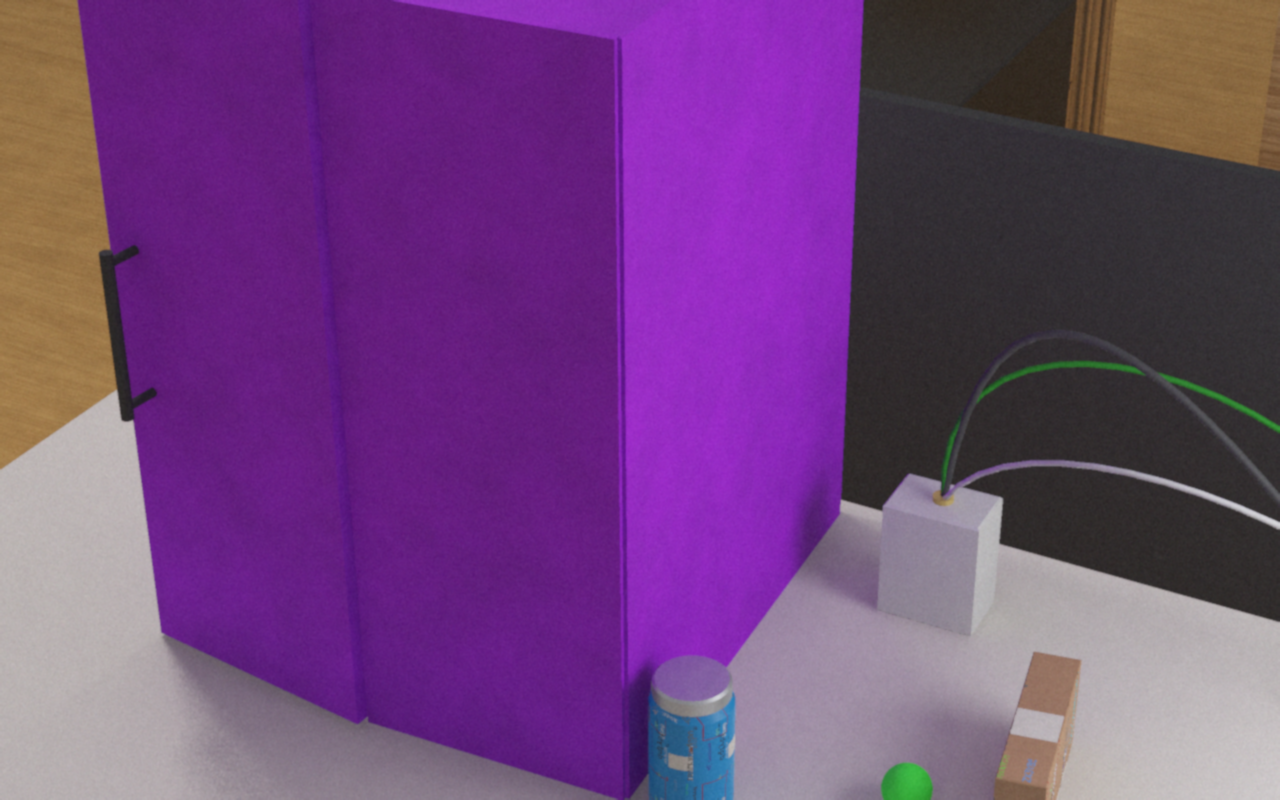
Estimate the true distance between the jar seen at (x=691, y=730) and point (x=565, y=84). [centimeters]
51 centimeters

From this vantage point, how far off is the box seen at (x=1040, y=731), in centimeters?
179 centimeters

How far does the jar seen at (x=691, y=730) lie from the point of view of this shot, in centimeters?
177 centimeters

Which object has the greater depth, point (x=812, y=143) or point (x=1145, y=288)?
Point (x=1145, y=288)

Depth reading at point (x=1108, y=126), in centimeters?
464 centimeters

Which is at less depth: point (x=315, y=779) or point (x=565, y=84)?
Point (x=565, y=84)

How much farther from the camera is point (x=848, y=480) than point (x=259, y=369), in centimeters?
72 centimeters

